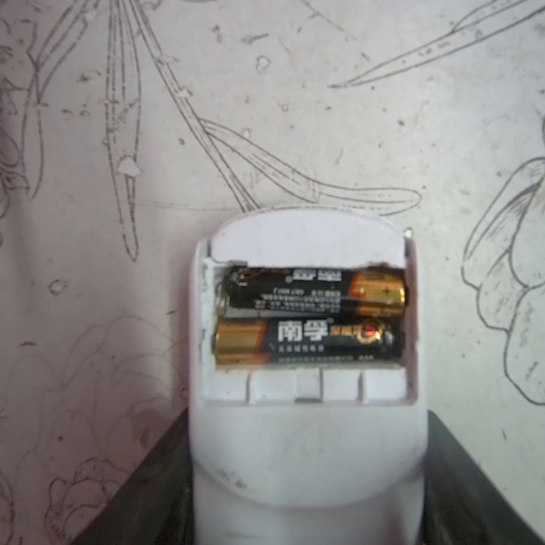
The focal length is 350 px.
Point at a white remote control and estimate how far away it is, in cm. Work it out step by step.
Pixel: (307, 445)
Endpoints: (189, 379), (425, 379)
Size in the image = 425 - 189 = 236 px
Real size ~ 5.4 cm
Depth = focal length * real size / size in the image = 350 * 5.4 / 236 = 8.0 cm
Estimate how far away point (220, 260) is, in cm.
8.2
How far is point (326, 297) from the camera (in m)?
0.083
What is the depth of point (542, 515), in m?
0.103
